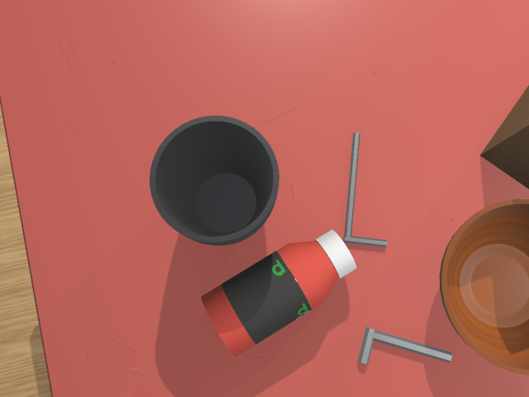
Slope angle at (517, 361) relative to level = 70 deg
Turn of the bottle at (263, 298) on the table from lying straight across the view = 31 deg
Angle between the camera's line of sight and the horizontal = 80 deg
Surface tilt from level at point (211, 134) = 88 deg
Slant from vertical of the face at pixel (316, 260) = 62 deg
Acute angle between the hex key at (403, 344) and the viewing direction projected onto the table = 73 deg
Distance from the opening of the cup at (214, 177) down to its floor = 3 inches
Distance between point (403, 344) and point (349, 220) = 4 inches
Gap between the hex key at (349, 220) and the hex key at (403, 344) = 2 inches
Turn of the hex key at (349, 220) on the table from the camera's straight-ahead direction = 7 deg
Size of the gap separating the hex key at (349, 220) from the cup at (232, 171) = 2 inches
